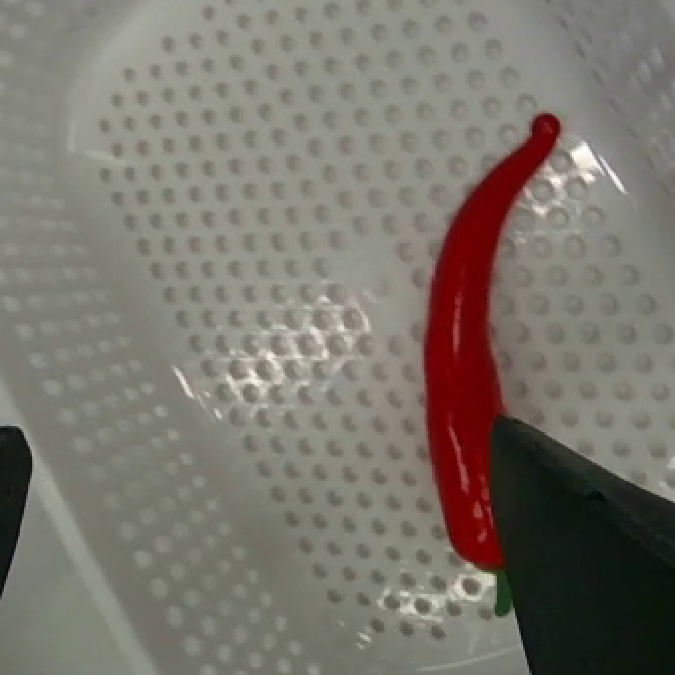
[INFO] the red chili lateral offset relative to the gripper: Right: 7 centimeters.
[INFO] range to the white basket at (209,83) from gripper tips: 22 centimeters.
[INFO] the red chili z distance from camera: 28 centimeters.
